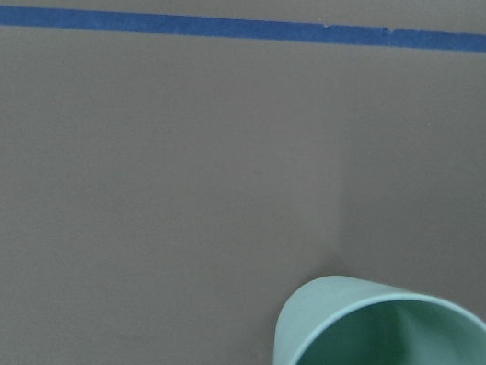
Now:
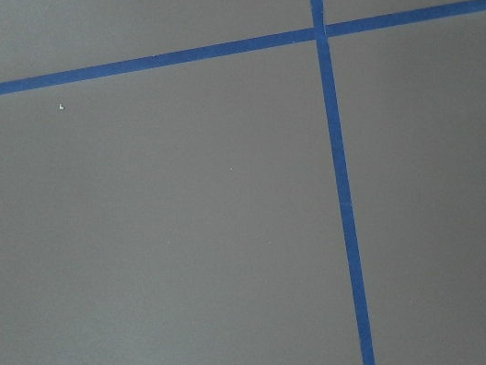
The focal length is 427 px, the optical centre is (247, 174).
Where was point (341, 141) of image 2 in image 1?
out of view
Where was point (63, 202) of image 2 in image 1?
out of view
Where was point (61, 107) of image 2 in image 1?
out of view
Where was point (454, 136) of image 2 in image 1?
[32, 214]
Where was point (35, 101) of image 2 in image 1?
out of view
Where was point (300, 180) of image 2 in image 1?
out of view
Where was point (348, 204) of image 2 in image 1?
out of view
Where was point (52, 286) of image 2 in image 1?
out of view
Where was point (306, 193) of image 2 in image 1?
out of view
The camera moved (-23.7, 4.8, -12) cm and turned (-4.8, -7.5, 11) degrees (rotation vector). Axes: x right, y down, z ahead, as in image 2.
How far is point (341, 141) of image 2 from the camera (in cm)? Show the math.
Same point in image 1: out of view, so can't triangulate
Estimated depth ≈ 34.9 cm
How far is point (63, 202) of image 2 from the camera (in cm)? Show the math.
Same point in image 1: out of view, so can't triangulate
Estimated depth ≈ 37.1 cm
